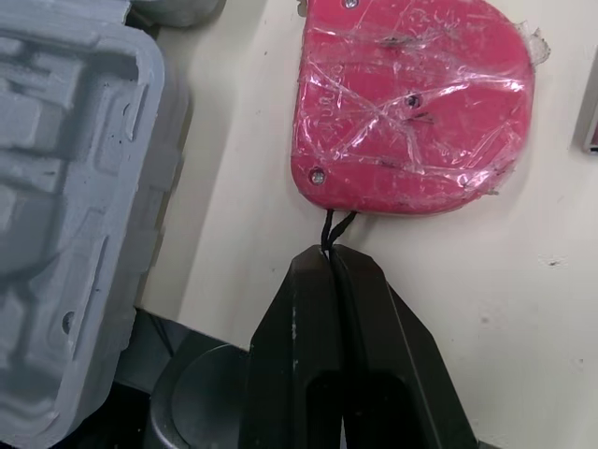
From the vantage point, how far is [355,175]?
90mm

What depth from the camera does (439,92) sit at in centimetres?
8.7

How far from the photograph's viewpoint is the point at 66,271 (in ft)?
0.391

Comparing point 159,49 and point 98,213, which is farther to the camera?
point 98,213

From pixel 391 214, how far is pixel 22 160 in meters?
0.115

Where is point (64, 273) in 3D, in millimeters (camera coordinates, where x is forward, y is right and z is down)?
(119, -76, 15)

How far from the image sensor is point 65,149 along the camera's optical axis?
0.116 meters

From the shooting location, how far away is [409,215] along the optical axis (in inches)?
3.88

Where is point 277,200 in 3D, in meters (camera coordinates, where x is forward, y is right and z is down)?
(0.111, -0.006, -0.008)

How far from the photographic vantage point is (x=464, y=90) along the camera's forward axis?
0.284ft

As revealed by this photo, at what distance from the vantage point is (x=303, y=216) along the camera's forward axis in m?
0.109

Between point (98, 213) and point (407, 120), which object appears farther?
point (98, 213)

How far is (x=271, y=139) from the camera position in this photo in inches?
4.40

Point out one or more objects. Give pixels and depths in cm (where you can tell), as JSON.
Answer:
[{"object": "red tape measure", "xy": [412, 103], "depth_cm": 8.8}, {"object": "thin black cord", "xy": [327, 231]}]

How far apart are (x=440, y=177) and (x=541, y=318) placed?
4.9cm

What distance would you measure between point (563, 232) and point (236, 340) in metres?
0.098

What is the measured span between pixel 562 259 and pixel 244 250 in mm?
90
